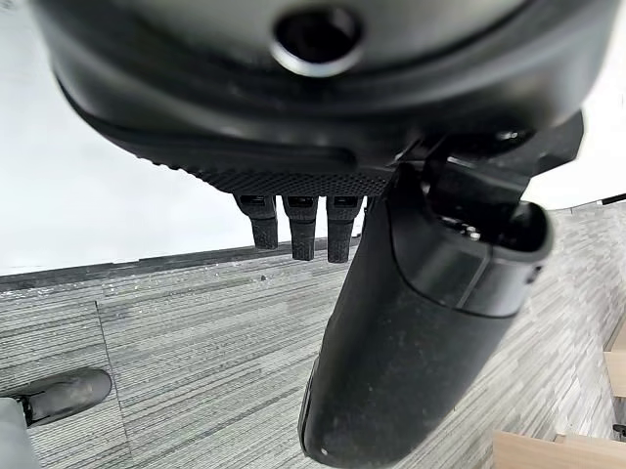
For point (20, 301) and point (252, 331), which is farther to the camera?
point (252, 331)

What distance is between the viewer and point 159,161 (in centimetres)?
6.3

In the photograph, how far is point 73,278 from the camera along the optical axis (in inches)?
19.56

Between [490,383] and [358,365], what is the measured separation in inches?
58.34

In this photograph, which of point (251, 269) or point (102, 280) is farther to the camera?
point (251, 269)

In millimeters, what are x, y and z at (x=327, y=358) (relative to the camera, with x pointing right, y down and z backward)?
(0, 34, -90)

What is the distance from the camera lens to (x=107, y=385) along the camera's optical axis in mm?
490

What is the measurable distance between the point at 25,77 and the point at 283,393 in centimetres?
66.8

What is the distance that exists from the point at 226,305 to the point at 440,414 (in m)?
0.60

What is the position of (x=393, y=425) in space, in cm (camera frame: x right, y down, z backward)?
(1.8, 4.9, -8.1)

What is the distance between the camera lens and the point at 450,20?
4.1cm

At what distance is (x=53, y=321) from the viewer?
46.7 centimetres

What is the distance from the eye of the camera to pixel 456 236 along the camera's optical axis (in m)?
0.06

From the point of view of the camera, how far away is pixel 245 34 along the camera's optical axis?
4.3 centimetres

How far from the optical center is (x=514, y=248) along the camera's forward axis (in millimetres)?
63

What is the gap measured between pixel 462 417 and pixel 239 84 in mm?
1353

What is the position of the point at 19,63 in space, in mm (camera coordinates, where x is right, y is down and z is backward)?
(-168, -101, -158)

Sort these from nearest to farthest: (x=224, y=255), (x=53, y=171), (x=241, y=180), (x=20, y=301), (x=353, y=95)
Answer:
(x=353, y=95)
(x=241, y=180)
(x=53, y=171)
(x=20, y=301)
(x=224, y=255)

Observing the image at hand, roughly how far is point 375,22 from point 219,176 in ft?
0.17

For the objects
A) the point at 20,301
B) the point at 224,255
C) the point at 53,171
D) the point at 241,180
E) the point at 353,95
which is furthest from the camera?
the point at 224,255

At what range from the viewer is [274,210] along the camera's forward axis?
0.439 feet

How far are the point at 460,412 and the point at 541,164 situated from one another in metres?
1.30

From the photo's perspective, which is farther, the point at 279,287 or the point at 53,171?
the point at 279,287
